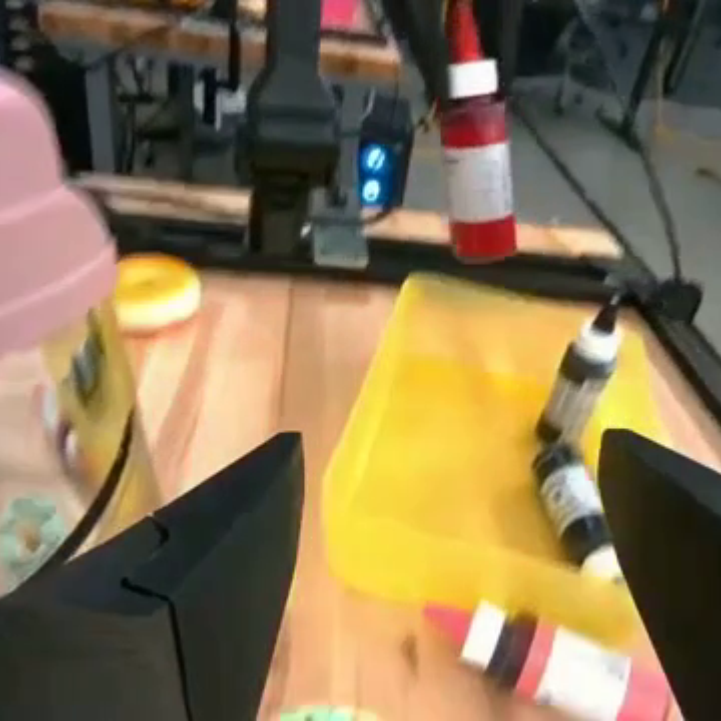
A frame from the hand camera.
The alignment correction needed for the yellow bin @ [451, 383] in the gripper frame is 1.0in right and 5.9in down.
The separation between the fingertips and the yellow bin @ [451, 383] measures 16.3in.
